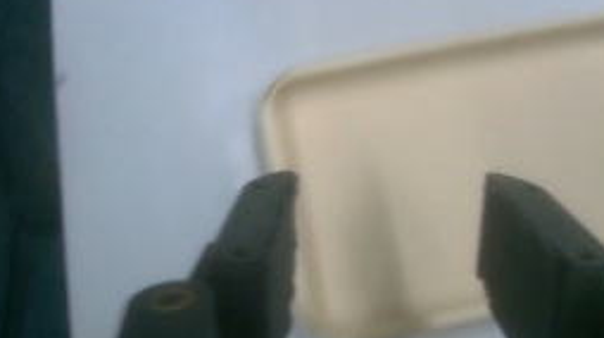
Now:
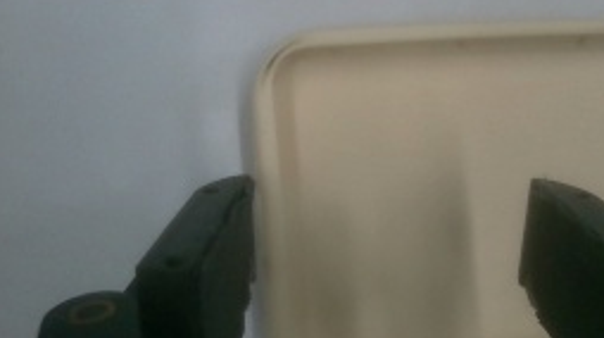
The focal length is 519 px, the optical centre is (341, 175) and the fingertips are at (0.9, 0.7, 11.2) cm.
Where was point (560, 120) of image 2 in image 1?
[503, 111]
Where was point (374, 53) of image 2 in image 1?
[349, 78]
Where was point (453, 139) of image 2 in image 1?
[420, 139]
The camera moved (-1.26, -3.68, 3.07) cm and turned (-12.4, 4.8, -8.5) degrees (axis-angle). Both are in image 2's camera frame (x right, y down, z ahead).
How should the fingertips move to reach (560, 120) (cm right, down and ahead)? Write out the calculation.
Match in image 1: (503, 111)
Lens distortion: small
Without the rotation = (503, 111) rotated by (12.4, -4.8, 8.5) degrees = (479, 18)
Disparity in y = 18 - 120 = -102 px
Pixels from centre = 18 - 175 = -157 px
Depth = (focal length * move down - pixels from centre * move ahead) / disparity = (519 * (-3.68) - (-157) * 3.07) / (-102) = (-1909.92 - (-481.99)) / (-102) = -1427.93 / (-102) = 14.0 cm
Right of the camera = (x - centre x) * depth / focal length = (560 - 341) * 14.0 / 519 = 5.9 cm
Down from the camera = (y - centre y) * depth / focal length = (120 - 175) * 14.0 / 519 = -1.5 cm
Offset = (right, down, depth) - fingertips = (5.9, -1.5, 14.0) - (0.9, 0.7, 11.2) = (5.0, -2.2, 2.8) cm
Between the fingers? no
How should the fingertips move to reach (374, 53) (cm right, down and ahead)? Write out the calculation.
Match in image 1: (349, 78)
Lens distortion: small
Without the rotation = (349, 78) rotated by (12.4, -4.8, 8.5) degrees = (329, -46)
Disparity in y = -46 - 53 = -99 px
Pixels from centre = -46 - 175 = -221 px
Depth = (focal length * move down - pixels from centre * move ahead) / disparity = (519 * (-3.68) - (-221) * 3.07) / (-99) = (-1909.92 - (-678.47)) / (-99) = -1231.45 / (-99) = 12.4 cm
Right of the camera = (x - centre x) * depth / focal length = (374 - 341) * 12.4 / 519 = 0.8 cm
Down from the camera = (y - centre y) * depth / focal length = (53 - 175) * 12.4 / 519 = -2.9 cm
Offset = (right, down, depth) - fingertips = (0.8, -2.9, 12.4) - (0.9, 0.7, 11.2) = (-0.1, -3.6, 1.2) cm
Between the fingers? no
